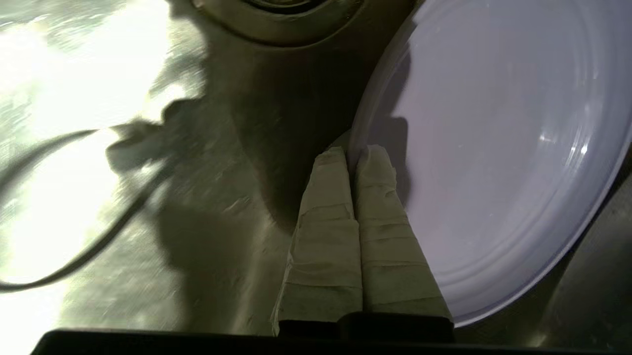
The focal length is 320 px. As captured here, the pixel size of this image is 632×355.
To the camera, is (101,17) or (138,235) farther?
(138,235)

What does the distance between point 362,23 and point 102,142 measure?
141 millimetres

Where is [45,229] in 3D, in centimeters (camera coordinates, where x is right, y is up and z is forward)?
(-12.7, -2.4, 14.8)

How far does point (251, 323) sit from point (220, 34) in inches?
6.63

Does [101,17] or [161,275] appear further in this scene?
[161,275]

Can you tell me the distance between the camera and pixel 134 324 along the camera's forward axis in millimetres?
174

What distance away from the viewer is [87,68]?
0.437ft

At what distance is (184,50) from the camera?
14.8 cm

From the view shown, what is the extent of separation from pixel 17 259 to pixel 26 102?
74 mm

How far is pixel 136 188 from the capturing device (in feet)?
0.52

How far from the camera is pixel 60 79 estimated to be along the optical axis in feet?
0.43

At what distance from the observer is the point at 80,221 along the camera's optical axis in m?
0.15

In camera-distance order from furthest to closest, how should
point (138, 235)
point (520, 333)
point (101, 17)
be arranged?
point (520, 333) → point (138, 235) → point (101, 17)

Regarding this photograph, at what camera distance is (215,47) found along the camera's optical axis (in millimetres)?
153

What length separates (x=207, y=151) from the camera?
0.17 meters

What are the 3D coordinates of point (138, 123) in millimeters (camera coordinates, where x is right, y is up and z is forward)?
(-84, 26, 150)

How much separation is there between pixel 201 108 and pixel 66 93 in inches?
2.14

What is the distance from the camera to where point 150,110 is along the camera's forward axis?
150 mm

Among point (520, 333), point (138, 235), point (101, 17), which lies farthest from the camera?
point (520, 333)

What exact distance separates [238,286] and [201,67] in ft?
0.41

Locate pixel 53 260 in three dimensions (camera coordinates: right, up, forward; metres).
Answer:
(-0.127, -0.040, 0.153)
